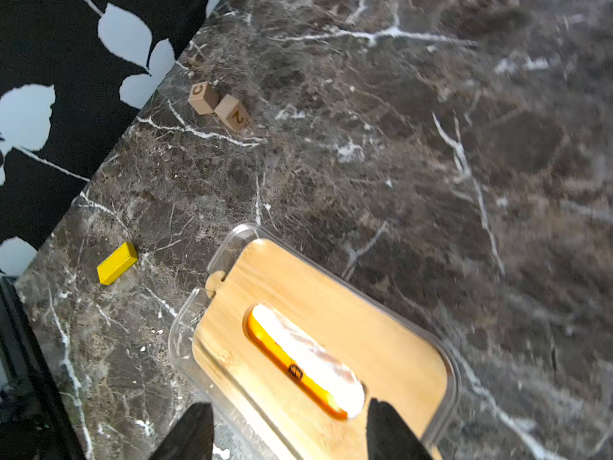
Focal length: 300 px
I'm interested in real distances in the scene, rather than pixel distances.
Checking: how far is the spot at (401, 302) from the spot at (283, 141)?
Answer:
23.4 cm.
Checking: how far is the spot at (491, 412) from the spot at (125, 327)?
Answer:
40.8 cm.
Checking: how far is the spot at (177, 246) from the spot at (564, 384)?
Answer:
40.8 cm.
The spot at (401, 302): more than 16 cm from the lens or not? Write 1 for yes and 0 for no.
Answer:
1
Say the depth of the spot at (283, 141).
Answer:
39.2 cm.
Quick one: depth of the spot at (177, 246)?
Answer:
39.1 cm.
